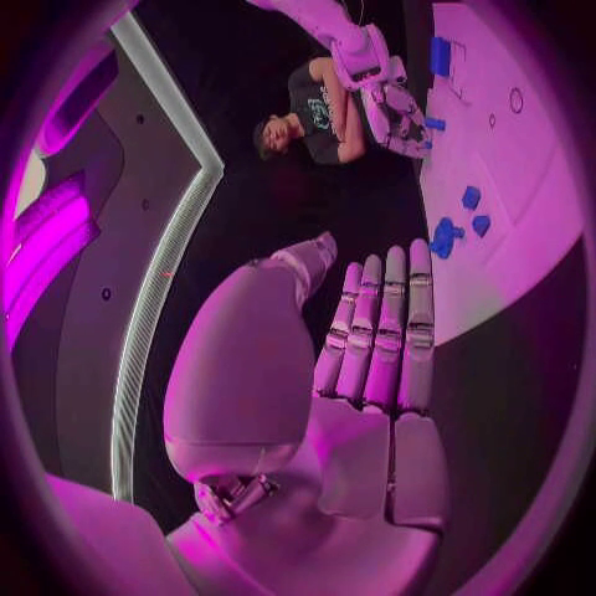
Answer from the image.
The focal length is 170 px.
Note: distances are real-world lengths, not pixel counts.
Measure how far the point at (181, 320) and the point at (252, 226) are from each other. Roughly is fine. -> 33 inches.
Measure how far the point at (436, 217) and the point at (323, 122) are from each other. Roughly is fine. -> 30 inches.
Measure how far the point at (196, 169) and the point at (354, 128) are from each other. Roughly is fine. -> 60 inches.
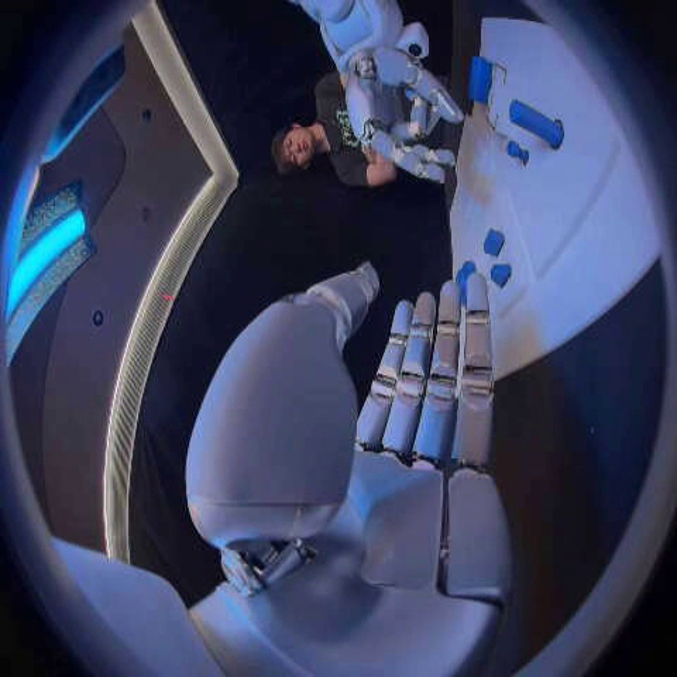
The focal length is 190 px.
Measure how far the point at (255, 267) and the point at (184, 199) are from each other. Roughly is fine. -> 37 inches.
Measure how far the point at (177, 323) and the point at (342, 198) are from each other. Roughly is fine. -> 55 inches.
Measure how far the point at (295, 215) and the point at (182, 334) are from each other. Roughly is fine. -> 42 inches.
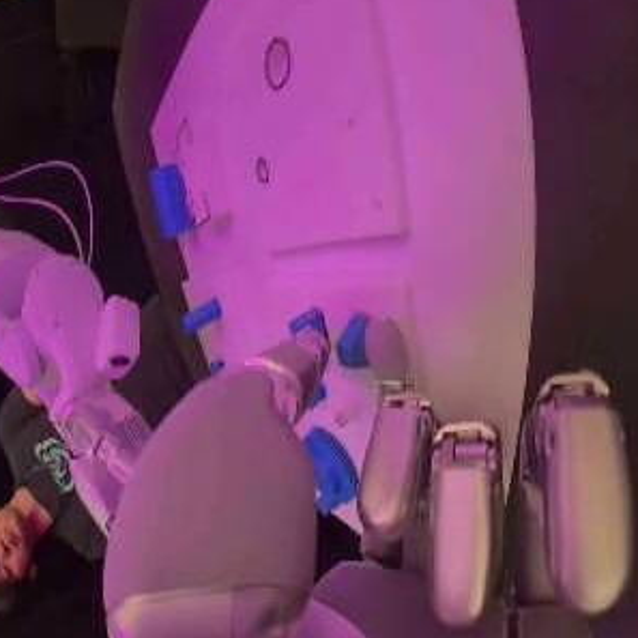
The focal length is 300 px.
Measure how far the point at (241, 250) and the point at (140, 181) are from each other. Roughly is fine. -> 14 inches.
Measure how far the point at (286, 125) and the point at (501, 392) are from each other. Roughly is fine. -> 6 inches.
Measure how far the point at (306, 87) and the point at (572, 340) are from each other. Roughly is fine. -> 6 inches.
